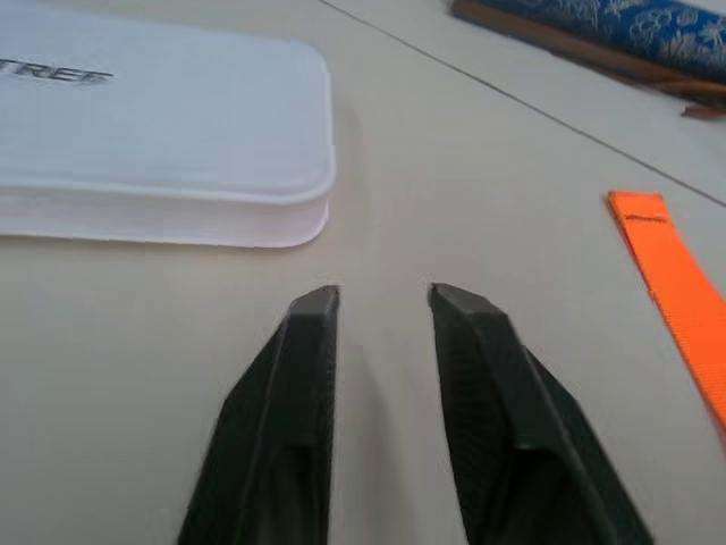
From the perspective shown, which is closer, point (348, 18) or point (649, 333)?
point (649, 333)

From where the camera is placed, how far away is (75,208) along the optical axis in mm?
119

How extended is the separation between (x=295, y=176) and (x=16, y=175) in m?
0.07

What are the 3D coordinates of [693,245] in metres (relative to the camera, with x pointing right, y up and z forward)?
(0.145, 0.011, 0.190)

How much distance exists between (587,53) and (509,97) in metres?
0.10

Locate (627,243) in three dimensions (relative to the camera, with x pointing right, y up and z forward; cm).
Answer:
(11.3, 1.2, 18.5)

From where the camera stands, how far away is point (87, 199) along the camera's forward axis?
11.7 cm

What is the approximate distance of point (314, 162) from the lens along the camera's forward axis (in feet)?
0.44

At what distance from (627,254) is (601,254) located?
0.52 inches

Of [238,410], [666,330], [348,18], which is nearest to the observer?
[238,410]

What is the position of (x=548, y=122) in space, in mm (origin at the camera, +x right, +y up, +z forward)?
(105, 82, 244)

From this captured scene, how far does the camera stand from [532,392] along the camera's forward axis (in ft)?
0.20

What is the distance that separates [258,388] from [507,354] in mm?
37

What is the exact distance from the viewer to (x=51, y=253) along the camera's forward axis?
0.13m

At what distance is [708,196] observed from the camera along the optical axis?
217mm

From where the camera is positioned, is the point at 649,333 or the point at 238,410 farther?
the point at 649,333

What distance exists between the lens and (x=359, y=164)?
0.18m

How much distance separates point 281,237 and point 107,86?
0.241ft

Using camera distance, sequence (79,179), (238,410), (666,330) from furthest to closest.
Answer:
(666,330), (79,179), (238,410)

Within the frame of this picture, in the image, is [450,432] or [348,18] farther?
[348,18]

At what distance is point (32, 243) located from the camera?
12.9 cm

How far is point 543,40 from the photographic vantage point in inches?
12.25
